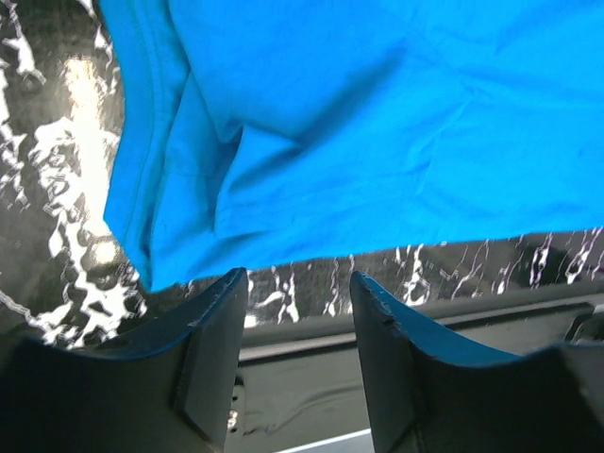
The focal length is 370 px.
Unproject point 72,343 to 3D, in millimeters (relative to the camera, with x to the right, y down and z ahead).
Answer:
(-163, 80, 257)

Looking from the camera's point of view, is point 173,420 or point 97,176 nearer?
point 173,420

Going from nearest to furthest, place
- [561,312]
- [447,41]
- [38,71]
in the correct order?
1. [38,71]
2. [447,41]
3. [561,312]

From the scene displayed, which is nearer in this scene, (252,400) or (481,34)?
(481,34)

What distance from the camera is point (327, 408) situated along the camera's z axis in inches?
14.49

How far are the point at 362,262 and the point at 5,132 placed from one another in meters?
0.25

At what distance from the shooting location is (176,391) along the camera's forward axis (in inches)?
2.65

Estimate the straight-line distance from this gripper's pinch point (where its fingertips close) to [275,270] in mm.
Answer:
137

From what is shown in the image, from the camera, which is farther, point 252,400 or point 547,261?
point 547,261

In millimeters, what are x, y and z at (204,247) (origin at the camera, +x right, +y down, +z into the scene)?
(-64, 11, 237)

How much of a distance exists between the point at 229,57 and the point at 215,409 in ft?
0.59

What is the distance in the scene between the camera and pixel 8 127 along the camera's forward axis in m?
0.19

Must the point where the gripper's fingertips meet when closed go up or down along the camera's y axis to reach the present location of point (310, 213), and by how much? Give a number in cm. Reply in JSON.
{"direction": "up", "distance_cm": 3.1}

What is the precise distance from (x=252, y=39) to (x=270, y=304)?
0.624 feet

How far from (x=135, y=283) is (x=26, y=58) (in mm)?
143

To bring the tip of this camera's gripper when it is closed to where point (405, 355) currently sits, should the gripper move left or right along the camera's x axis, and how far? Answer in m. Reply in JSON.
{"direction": "right", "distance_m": 0.023}

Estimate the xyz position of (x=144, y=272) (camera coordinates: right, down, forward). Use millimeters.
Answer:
(-101, 27, 234)

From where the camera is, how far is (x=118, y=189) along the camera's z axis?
0.716 ft

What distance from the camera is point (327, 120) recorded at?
235 millimetres

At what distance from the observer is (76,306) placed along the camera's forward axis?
24.6 cm

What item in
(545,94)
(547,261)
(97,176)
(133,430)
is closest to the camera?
(133,430)

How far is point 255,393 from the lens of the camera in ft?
1.08

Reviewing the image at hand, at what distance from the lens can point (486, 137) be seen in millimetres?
289

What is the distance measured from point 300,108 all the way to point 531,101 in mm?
194

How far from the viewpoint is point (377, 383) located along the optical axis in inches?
3.99

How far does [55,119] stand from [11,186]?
0.05 metres

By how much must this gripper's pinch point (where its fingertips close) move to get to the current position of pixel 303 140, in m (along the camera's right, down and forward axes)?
(0.002, -0.077, 0.087)
